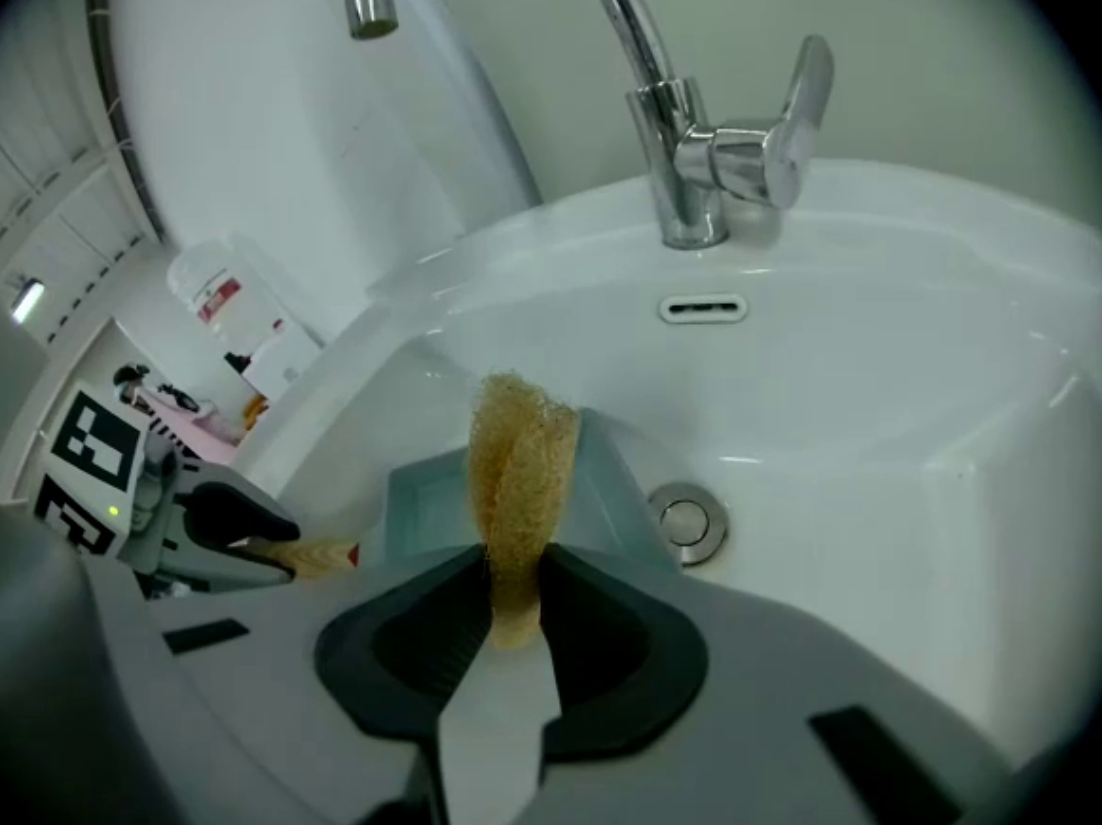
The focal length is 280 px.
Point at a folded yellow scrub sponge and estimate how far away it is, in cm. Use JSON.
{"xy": [524, 475], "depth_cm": 10.3}
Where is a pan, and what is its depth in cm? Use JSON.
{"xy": [459, 503], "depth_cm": 25.8}
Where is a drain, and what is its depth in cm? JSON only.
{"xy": [685, 522], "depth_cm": 18.9}
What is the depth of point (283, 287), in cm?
79.8
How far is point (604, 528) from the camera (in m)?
0.21
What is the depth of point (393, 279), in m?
0.43
